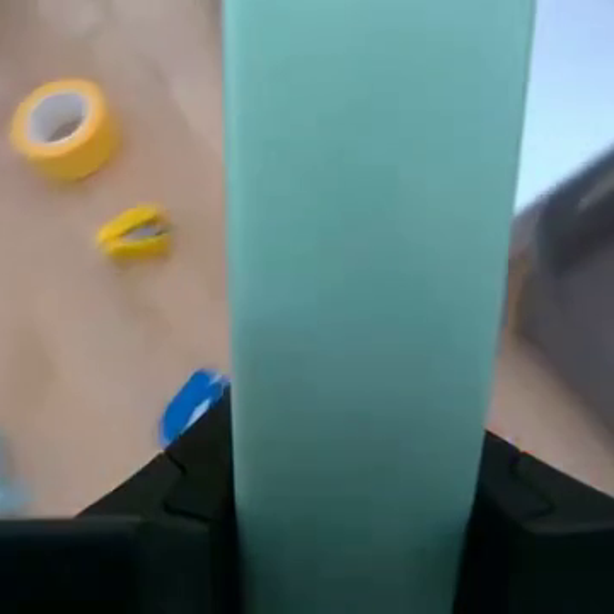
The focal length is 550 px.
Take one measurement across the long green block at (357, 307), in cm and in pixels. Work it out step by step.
Physical size: about 2.8 cm
Opposite edges: (231, 307), (500, 307)
Size in the image = 500 - 231 = 269 px
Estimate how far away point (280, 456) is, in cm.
6.2
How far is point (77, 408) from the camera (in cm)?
29.0
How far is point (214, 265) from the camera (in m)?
0.309
